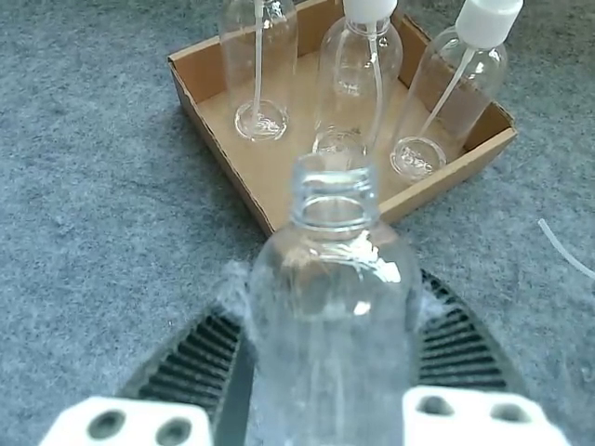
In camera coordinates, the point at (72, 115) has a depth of 28.7 centimetres.
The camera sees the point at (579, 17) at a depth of 35.4 centimetres.
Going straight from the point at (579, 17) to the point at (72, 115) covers 41.1 centimetres.
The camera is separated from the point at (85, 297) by 23.2 centimetres.
